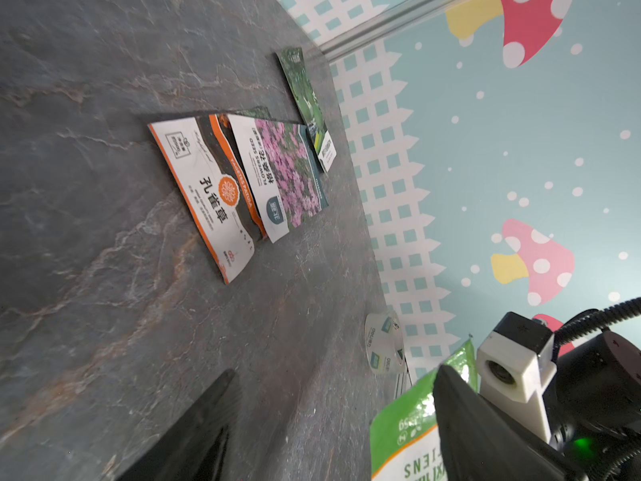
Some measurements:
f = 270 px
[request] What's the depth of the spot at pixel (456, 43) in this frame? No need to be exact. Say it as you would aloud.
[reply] five hundred forty-nine millimetres
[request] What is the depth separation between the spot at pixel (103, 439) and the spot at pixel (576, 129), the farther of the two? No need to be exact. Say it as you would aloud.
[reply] three hundred seventy-four millimetres
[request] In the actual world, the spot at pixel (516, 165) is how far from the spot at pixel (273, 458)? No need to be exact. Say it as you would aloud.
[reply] six hundred fifty millimetres
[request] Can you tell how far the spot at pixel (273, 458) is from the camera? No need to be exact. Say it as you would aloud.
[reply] two hundred twenty millimetres
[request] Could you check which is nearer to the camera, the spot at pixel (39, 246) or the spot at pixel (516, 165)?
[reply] the spot at pixel (39, 246)
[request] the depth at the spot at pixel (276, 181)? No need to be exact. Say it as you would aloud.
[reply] two hundred eighty-five millimetres
